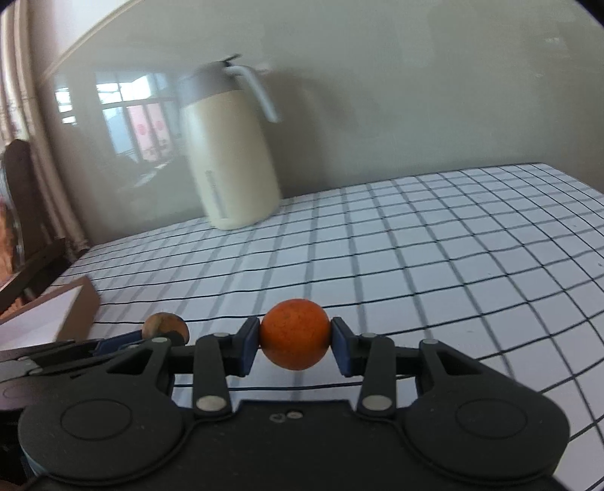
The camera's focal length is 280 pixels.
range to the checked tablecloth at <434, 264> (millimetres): 248
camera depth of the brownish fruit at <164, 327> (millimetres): 178
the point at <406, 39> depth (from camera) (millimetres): 371
